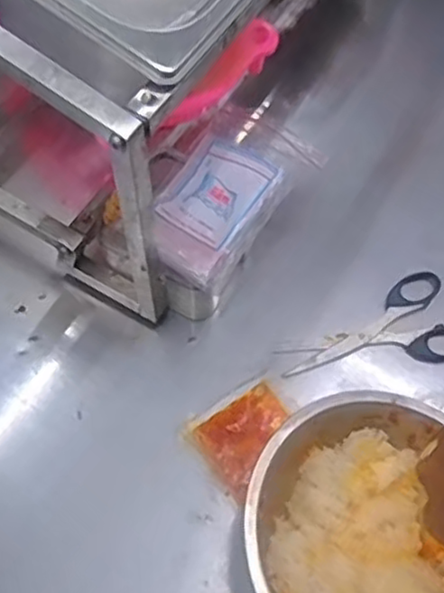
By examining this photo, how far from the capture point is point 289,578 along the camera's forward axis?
44.0cm

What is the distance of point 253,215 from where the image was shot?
503mm

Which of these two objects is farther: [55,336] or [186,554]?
[55,336]

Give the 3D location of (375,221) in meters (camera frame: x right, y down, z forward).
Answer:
(0.136, -0.067, 0.599)

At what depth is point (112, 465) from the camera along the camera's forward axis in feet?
1.663

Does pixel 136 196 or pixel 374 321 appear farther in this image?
pixel 374 321

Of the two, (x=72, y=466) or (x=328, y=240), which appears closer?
(x=72, y=466)

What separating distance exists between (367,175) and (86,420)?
1.078 feet

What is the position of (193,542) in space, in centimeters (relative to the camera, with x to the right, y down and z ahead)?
(-1.9, 16.7, 48.6)

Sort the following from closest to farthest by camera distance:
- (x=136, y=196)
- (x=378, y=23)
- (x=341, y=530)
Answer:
(x=136, y=196)
(x=341, y=530)
(x=378, y=23)

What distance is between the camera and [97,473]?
1.656 feet

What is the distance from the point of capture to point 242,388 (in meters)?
0.531

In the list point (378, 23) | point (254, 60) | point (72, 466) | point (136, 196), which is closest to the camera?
point (136, 196)

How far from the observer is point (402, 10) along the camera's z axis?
794mm

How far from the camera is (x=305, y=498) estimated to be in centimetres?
46.9

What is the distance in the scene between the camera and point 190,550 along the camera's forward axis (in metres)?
0.484

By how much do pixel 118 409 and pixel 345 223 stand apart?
24.9cm

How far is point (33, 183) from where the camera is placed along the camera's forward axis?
2.004 feet

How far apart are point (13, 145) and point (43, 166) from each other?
0.140 feet

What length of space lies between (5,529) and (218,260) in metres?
0.237

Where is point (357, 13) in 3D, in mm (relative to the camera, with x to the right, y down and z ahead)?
(165, -344, 806)

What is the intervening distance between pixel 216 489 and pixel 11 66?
0.312 m

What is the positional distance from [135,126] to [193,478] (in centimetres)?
26.3
